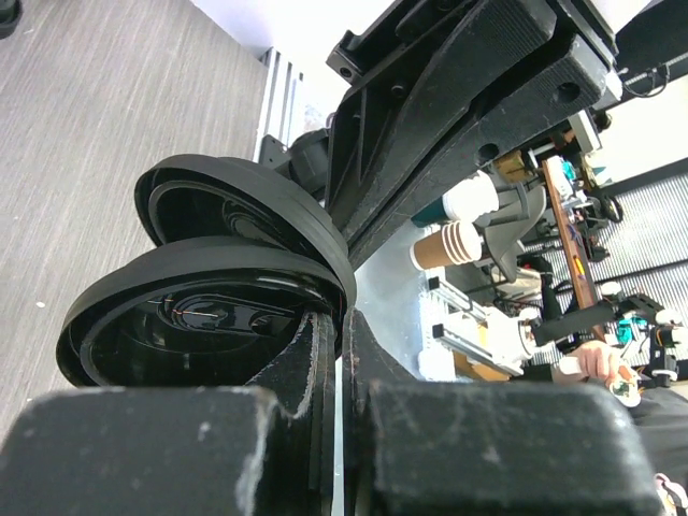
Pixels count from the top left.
The distance from the camera to point 337,51 is 19 cm.
The distance from the camera to point 98,48 is 49 cm.
The distance from the camera to point 442,264 is 90 cm.
The distance from the camera to point 475,299 is 343 cm.
The distance from the camera to point 529,354 is 106 cm.
The distance from the camera to point 546,115 is 15 cm.
Along the camera's viewing axis, point 629,152 is 321 cm out.
From point 475,299 to point 98,48 it is 328 cm.
